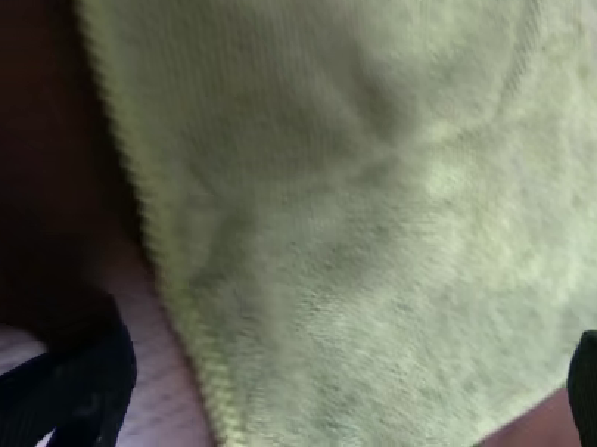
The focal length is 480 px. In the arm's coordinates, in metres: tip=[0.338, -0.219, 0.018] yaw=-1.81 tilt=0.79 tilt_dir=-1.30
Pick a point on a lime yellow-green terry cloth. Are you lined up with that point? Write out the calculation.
Lime yellow-green terry cloth: at (388, 77)
Spot straight below the gripper: (267, 311)
Offset right in the image ≈ 0.039 m
Offset up in the image ≈ 0.059 m
Image right, in the arm's axes = (cos(yaw), sin(yaw)) = (cos(-1.81), sin(-1.81)) = (-0.237, -0.972)
Image up, in the arm's axes = (-sin(yaw), cos(yaw)) = (0.972, -0.237)
Move = offset right * image right + offset up * image up = 0.039 * (-0.237, -0.972) + 0.059 * (0.972, -0.237) = (0.048, -0.052) m
Goal = tip + move = (0.338, -0.219) + (0.048, -0.052) = (0.386, -0.271) m
Distance to move = sqrt(0.048^2 + (-0.052)^2) = 0.071 m
Lined up (within 0.02 m)? 0.071 >= 0.02, so no
